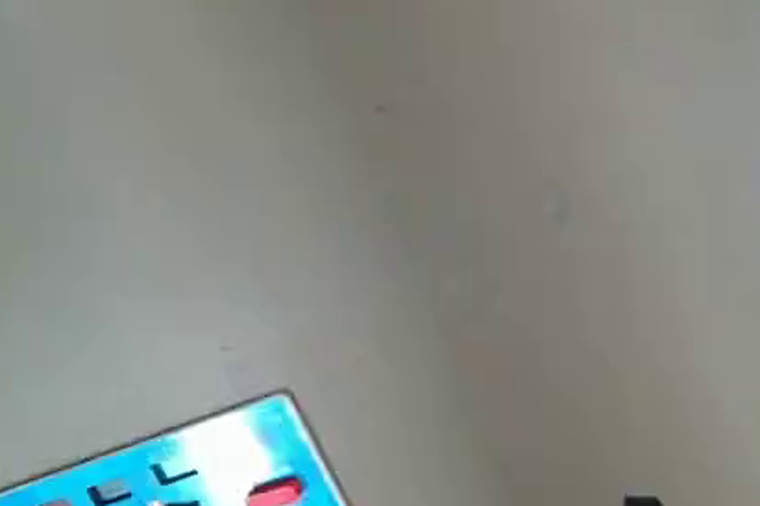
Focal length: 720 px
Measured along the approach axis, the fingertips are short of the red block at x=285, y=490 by 23.9 cm.
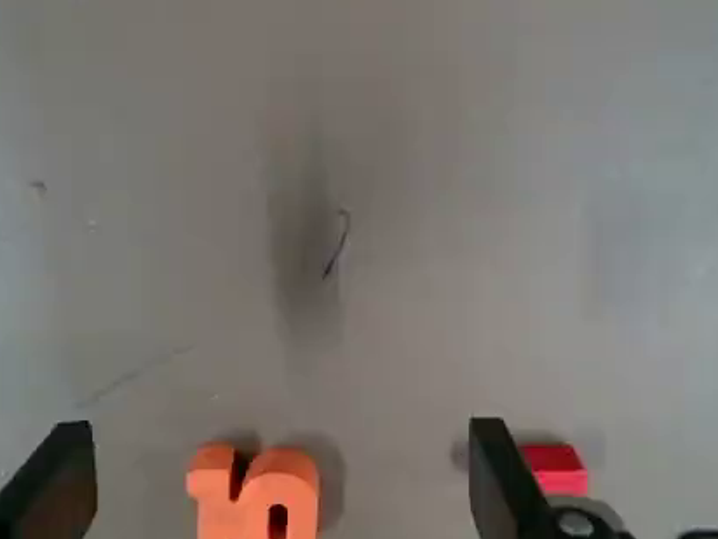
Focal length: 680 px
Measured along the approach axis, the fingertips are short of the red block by 4.0 cm.
